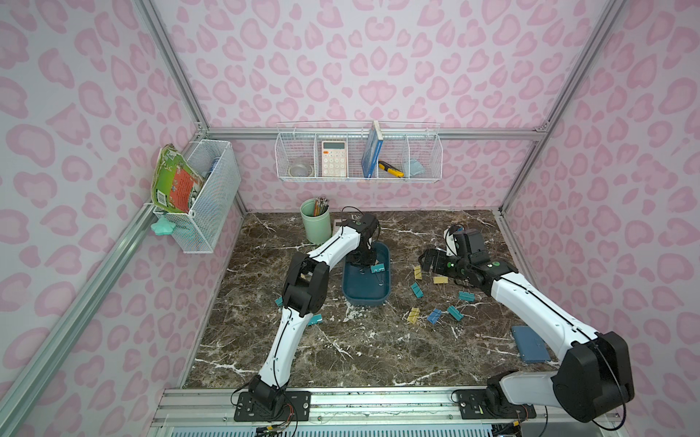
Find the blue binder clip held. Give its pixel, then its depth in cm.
(432, 317), 89.6 cm
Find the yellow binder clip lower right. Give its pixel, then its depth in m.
(415, 311), 0.910 m
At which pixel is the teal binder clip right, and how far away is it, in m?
(419, 292), 0.957 m
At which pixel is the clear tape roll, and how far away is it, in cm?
(296, 170), 98.6 cm
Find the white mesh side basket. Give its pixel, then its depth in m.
(198, 229), 0.736 m
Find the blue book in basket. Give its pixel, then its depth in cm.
(372, 152), 89.2 cm
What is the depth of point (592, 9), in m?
0.725
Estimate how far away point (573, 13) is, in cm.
73.0
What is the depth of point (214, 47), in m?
0.787
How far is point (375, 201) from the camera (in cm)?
124.4
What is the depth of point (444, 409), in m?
0.748
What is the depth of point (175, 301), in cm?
83.6
